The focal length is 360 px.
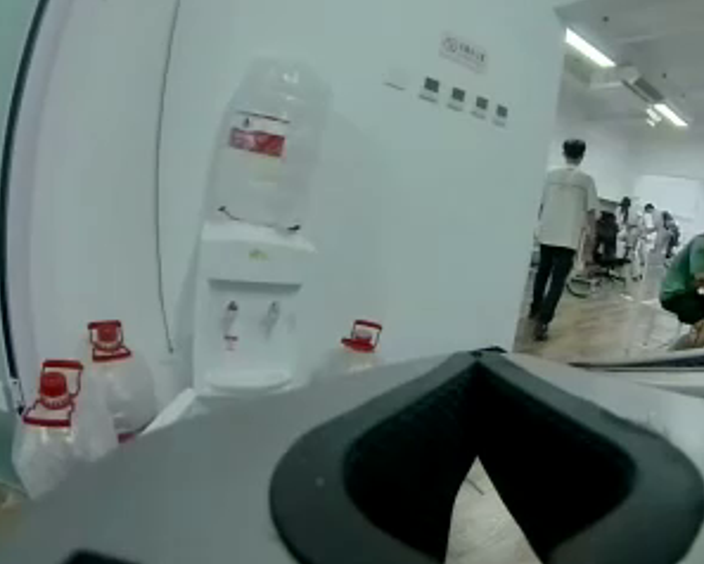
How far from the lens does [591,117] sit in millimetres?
3208

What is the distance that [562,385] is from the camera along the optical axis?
83 millimetres

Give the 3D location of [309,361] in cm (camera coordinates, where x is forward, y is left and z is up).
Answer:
(140.7, 16.0, -29.2)

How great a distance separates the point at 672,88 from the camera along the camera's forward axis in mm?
2812

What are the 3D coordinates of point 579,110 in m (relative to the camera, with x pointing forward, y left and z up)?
(3.135, -2.505, 1.891)

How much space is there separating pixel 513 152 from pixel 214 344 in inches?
54.54

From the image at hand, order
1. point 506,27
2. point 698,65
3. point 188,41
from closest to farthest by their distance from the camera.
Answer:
point 188,41
point 506,27
point 698,65

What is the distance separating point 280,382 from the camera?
1.075 m

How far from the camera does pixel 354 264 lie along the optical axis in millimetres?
1348

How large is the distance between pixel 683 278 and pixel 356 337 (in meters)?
2.343

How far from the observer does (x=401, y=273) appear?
1.429 m

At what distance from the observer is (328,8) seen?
100.5cm

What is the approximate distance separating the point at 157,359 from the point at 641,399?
136.8 centimetres

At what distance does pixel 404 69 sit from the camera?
3.808 feet

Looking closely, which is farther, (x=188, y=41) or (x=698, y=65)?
(x=698, y=65)

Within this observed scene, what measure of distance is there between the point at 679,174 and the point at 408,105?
14.832 feet

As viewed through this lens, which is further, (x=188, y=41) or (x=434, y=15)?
(x=434, y=15)

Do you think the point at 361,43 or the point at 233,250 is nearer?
the point at 233,250

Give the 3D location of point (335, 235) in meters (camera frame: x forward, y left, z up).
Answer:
(1.290, 0.061, 0.159)

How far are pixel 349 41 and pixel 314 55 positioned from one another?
140 mm

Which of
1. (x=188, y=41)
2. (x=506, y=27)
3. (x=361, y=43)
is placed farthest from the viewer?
(x=506, y=27)

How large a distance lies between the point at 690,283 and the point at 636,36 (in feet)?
8.969

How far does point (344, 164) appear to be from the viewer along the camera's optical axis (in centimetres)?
121.6
